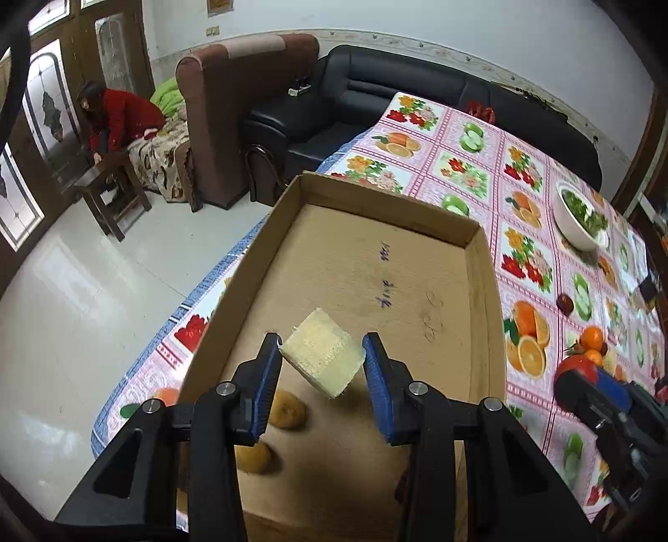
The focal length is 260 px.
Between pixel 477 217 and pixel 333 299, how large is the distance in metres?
0.24

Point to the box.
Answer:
(376, 267)

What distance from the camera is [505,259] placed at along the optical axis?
262mm

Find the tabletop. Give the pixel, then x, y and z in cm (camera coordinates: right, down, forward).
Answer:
[468, 175], at (24.3, -16.2, 35.4)

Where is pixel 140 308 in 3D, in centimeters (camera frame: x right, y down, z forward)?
(-90.3, 17.3, 104.6)

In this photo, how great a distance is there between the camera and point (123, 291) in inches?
43.21

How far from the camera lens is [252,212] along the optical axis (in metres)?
1.44

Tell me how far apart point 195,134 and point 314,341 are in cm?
133.4

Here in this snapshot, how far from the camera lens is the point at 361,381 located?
0.17 metres

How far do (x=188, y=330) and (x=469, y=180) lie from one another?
1.411ft

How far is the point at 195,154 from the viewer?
115.0 centimetres

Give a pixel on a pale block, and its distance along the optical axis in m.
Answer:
[322,359], 0.104 m

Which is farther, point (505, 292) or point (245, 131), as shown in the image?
point (245, 131)

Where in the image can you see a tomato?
[575, 364]

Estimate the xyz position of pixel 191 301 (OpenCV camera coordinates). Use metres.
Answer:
(-0.119, 0.025, 0.216)

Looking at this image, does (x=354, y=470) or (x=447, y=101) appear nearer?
(x=354, y=470)

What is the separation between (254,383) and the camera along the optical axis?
3.33 inches

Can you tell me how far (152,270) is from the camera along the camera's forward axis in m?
1.18

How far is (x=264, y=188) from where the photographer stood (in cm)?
138.2

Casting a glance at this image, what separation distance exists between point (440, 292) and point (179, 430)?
9.01 inches

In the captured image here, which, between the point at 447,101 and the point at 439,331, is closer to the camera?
the point at 439,331
